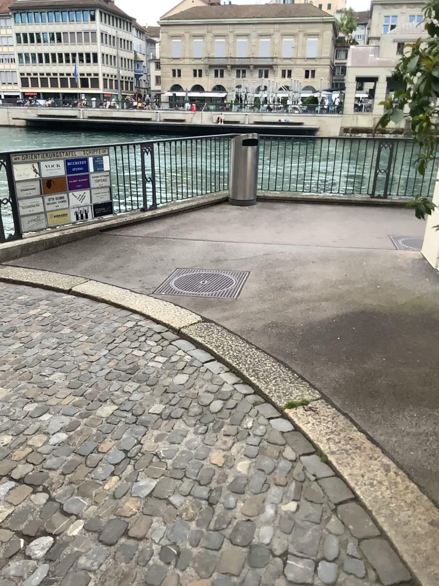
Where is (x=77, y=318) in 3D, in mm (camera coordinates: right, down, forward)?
(-1195, 268, 4117)

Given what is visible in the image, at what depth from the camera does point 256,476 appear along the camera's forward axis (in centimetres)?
225

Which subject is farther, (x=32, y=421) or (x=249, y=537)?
(x=32, y=421)

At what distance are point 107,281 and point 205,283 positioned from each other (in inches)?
39.8

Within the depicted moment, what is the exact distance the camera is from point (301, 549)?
1.85m

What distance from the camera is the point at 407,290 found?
4441 mm

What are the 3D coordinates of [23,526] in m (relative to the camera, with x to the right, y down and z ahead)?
(-0.79, 0.97, 1.96)

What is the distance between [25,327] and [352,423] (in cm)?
265

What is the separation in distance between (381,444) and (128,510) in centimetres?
128

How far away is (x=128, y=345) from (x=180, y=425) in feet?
3.67

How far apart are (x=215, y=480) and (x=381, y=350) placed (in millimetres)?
1700

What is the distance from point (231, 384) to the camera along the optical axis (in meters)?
3.06

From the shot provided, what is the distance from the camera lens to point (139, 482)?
7.26ft

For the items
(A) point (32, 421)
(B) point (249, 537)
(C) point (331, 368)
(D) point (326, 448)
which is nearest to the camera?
(B) point (249, 537)

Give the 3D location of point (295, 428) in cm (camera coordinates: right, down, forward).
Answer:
(41, 76, 260)

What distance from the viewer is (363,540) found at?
1.90 meters

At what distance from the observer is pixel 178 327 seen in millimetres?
3908

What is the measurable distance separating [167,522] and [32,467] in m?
0.76

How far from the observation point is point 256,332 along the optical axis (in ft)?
12.3

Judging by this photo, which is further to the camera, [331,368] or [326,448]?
[331,368]

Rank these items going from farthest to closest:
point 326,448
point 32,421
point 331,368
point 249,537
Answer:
point 331,368 > point 32,421 > point 326,448 > point 249,537

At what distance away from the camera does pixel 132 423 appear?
2656mm
